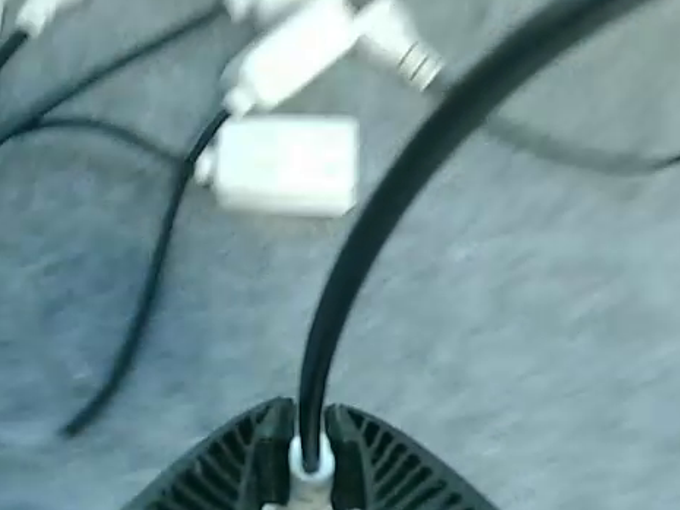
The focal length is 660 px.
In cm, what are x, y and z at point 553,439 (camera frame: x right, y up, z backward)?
(7.3, -6.3, -22.5)

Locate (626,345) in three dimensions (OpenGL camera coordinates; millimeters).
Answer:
(102, -32, -235)

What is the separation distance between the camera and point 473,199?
0.808 ft

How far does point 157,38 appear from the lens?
255 millimetres

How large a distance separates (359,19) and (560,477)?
0.597 ft

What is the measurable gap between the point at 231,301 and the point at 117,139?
74 millimetres

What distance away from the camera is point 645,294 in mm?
240

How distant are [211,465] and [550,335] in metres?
0.162

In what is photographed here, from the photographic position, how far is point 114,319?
228 millimetres

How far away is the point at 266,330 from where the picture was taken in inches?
9.02

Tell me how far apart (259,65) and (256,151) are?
0.109ft

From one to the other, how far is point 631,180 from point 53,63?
0.220m

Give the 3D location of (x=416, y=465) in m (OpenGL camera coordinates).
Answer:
(0.012, -0.034, -0.105)

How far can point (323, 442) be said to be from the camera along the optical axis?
0.119 metres

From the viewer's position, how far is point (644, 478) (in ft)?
0.733

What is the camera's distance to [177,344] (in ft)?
0.744

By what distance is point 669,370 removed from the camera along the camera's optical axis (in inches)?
9.19

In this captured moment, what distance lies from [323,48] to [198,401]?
0.441 feet
